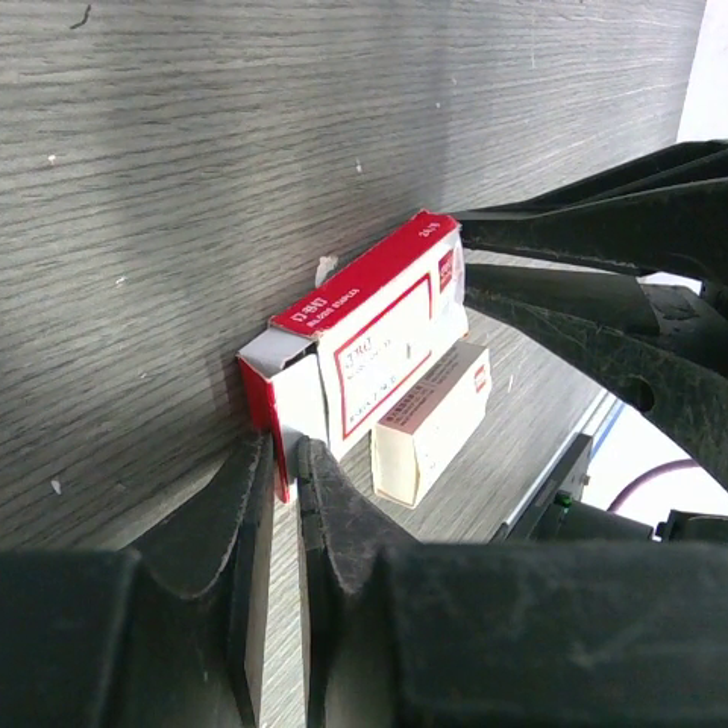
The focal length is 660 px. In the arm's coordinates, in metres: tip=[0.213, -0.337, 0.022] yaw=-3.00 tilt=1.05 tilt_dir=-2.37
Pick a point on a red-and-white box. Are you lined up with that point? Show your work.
Red-and-white box: pixel (357, 340)
Spot straight below the gripper: (250, 437)
Error right in the picture ≈ 0.018 m
Error up in the picture ≈ 0.022 m
Picture right, in the arm's axes = (cos(yaw), sin(yaw)) = (cos(-3.00), sin(-3.00)) = (-0.990, -0.141)
Picture up, in the arm's axes = (-sin(yaw), cos(yaw)) = (0.141, -0.990)
Move = error right × picture right + error up × picture up = 0.018 × (-0.990, -0.141) + 0.022 × (0.141, -0.990) = (-0.015, -0.024) m
New position = tip + move = (0.213, -0.337) + (-0.015, -0.024) = (0.198, -0.361) m
Distance to move = √((-0.015)² + (-0.024)²) = 0.028 m
Lined up (within 0.02 m)? 0.028 ≥ 0.02, so no
